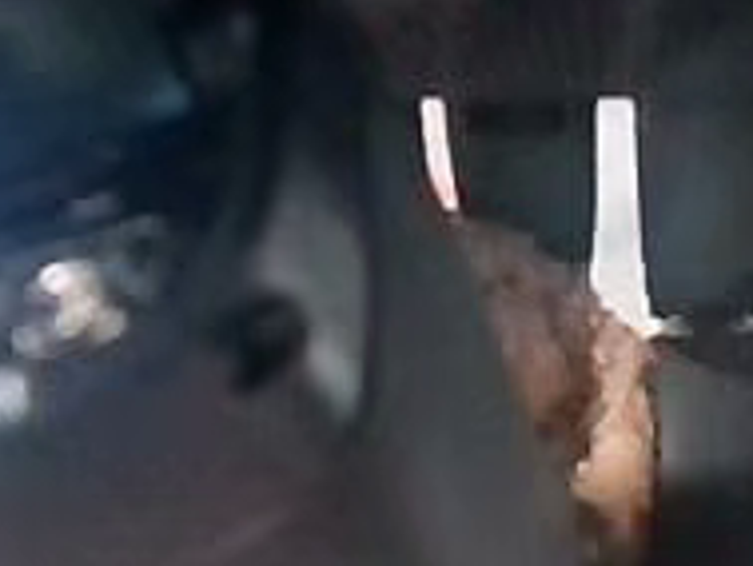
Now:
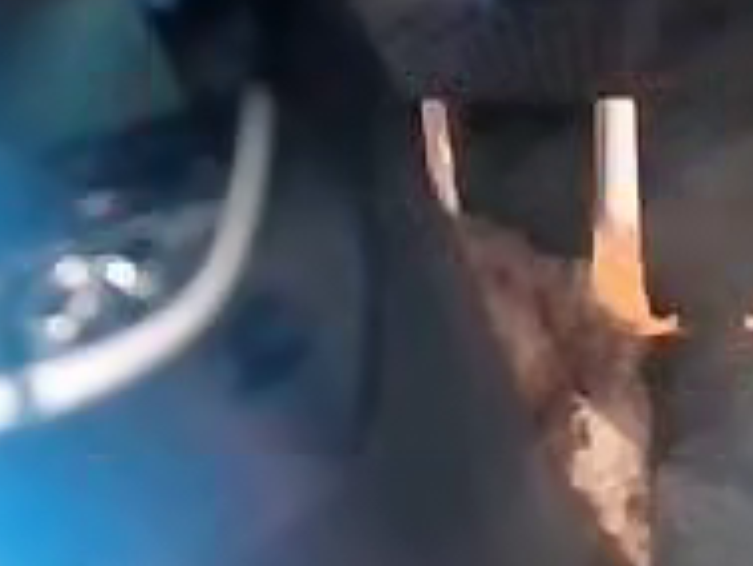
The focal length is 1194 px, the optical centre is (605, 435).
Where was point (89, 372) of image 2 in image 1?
moved
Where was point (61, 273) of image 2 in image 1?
moved
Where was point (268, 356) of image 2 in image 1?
on the gripper
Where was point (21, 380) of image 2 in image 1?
moved
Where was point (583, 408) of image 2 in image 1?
moved
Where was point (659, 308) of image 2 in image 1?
moved
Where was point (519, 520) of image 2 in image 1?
on the gripper
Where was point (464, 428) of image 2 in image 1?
on the gripper
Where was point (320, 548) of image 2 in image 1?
on the gripper
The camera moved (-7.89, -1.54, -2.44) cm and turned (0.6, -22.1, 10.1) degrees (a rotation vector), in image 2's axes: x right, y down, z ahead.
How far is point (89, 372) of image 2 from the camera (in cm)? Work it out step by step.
Match in image 1: it moved, so can't triangulate
Estimated depth ≈ 4.9 cm
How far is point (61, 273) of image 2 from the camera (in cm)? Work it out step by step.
Match in image 1: it moved, so can't triangulate
Estimated depth ≈ 5.0 cm
